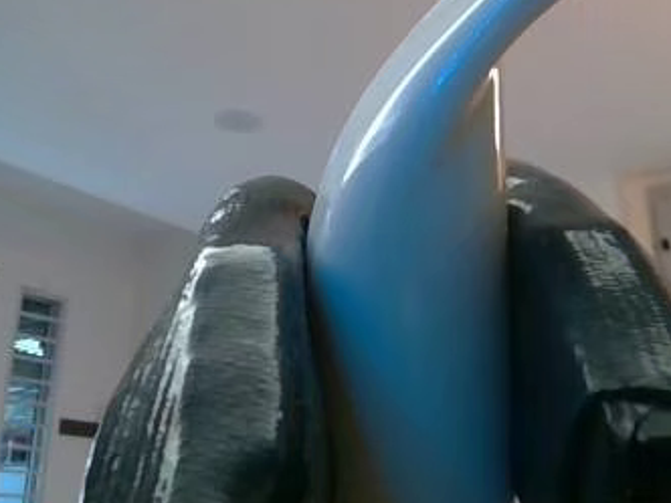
How far from the camera would you say the grip near 421,233 is? Approximately 2.8 in.
From the camera, how far is the point at 397,417? Roughly 2.9 in.
Estimate how far from the lens the point at 336,396 is. Close to 2.9 in.
Work out how far the point at 405,192 is from the camera's viewpoint. Somewhere near 2.8 in.
How far from the camera would you say the point at 417,166 is? The depth is 2.7 in.
How far does the point at 480,9 lie from the point of view of this shot? The depth is 2.7 in.
What depth would a depth sensor at the camera report for the point at 530,471? Approximately 2.8 in.
At what distance from the camera does the point at 320,275 appear? About 2.9 in.
